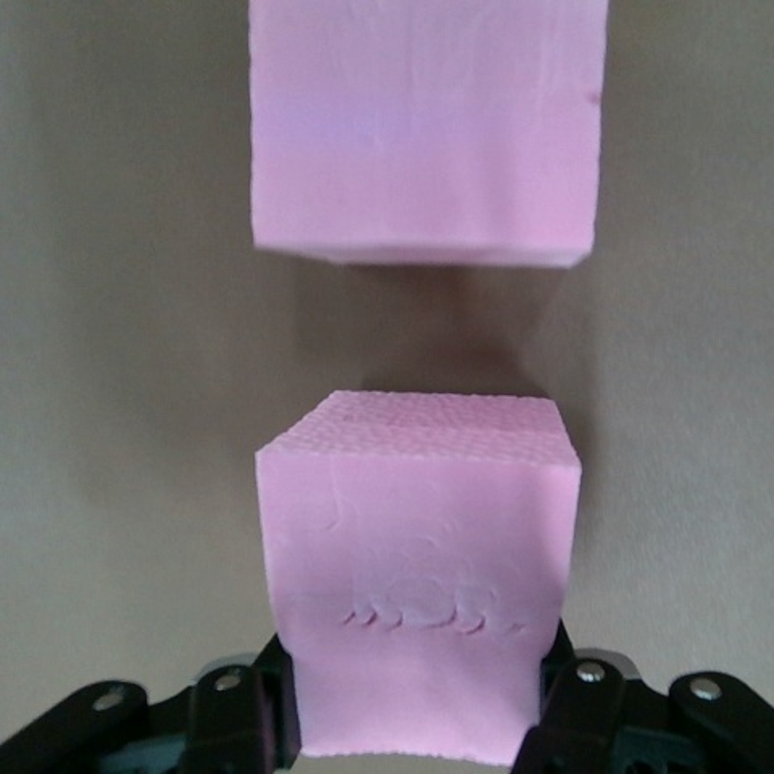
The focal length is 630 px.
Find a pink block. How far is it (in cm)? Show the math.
Pixel: (420, 511)
Endpoints: (267, 572), (565, 582)
Size in pixels = √((565 - 267)² + (582 - 572)²) = 298 px
True size ≈ 5.5 cm
Depth = focal length · true size / size in pixels = 630 · 5.5 / 298 = 11.6 cm
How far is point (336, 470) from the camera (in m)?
0.111
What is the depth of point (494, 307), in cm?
16.9
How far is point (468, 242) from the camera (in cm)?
10.5
